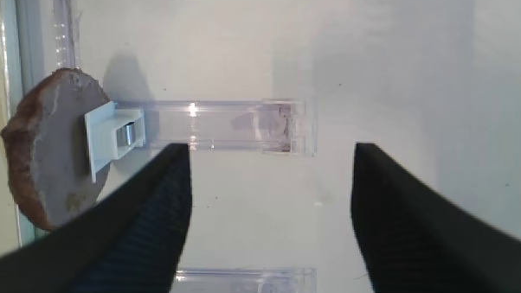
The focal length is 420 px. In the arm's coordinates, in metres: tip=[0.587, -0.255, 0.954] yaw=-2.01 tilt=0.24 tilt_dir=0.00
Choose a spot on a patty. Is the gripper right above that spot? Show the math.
Patty: at (49, 150)
Spot straight below the gripper: (294, 81)
Offset right in the image ~ -0.123 m
Offset up in the image ~ -0.026 m
Image right, in the arm's axes = (cos(yaw), sin(yaw)) = (cos(-2.01), sin(-2.01)) = (-0.425, -0.905)
Image up, in the arm's axes = (-sin(yaw), cos(yaw)) = (0.905, -0.425)
Move = offset right * image right + offset up * image up = -0.123 * (-0.425, -0.905) + (-0.026) * (0.905, -0.425) = (0.029, 0.122) m
Target = tip + move = (0.587, -0.255) + (0.029, 0.122) = (0.616, -0.133) m
Length of the move = sqrt(0.029**2 + 0.122**2) = 0.125 m
Lined up (within 0.02 m)? 0.125 >= 0.02, so no
